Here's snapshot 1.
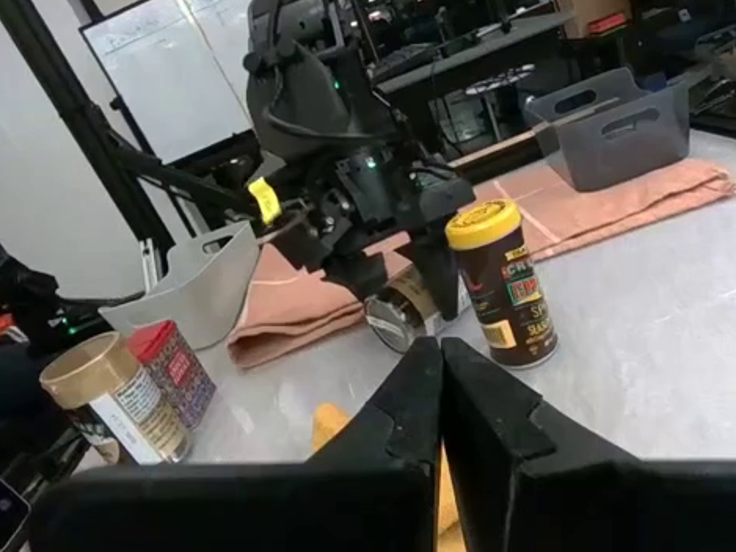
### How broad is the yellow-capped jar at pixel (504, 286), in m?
About 0.046 m

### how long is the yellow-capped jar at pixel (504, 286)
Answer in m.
About 0.118 m

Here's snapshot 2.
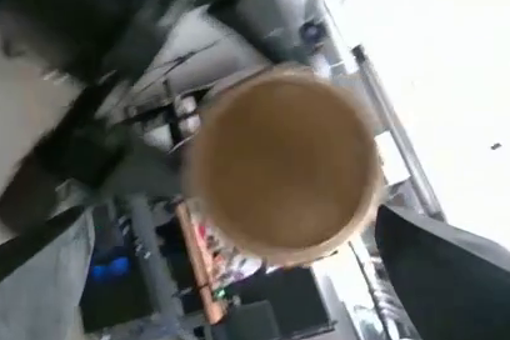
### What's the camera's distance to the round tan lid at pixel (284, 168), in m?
About 0.126 m

